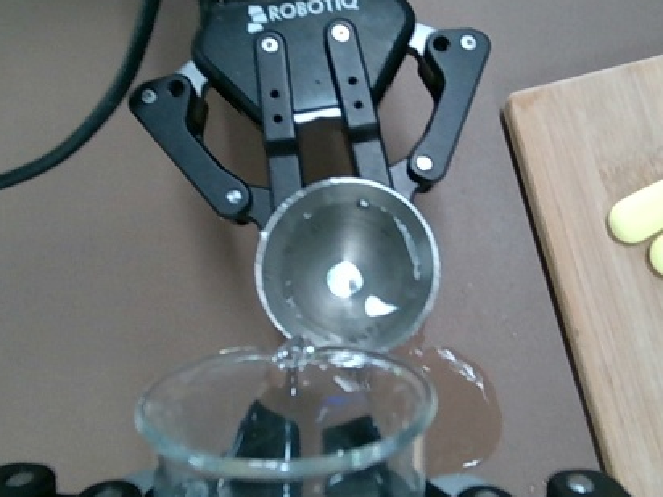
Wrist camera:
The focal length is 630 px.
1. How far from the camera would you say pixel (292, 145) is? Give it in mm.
194 millimetres.
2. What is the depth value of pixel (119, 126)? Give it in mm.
370 millimetres.
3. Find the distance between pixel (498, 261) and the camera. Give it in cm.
33.2 centimetres.
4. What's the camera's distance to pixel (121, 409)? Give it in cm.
35.2 centimetres.
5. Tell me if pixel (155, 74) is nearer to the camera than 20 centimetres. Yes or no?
No.
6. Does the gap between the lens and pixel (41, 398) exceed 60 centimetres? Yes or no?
No.
